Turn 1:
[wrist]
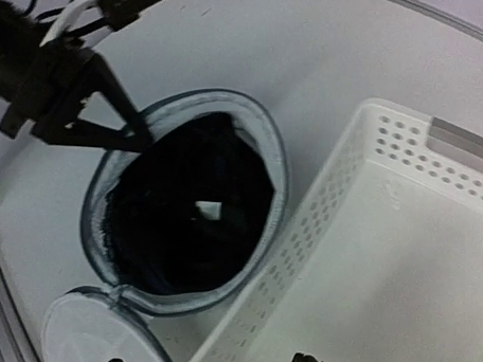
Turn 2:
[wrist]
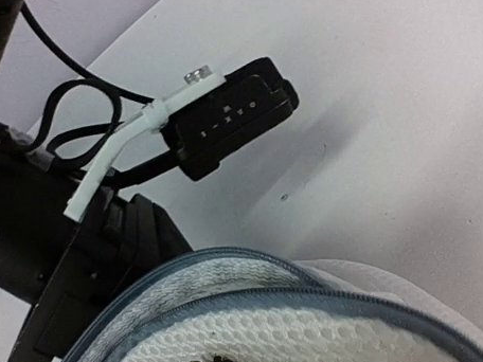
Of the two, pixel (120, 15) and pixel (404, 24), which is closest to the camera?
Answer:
Pixel (404, 24) is the nearer one.
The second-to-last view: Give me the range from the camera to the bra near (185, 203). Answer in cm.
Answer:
I'd say 29.8 centimeters.
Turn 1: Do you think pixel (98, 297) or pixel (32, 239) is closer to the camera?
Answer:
The closer one is pixel (98, 297).
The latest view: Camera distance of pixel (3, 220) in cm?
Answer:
Somewhere near 10.7 centimeters.
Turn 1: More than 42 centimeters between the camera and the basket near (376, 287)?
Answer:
Nope
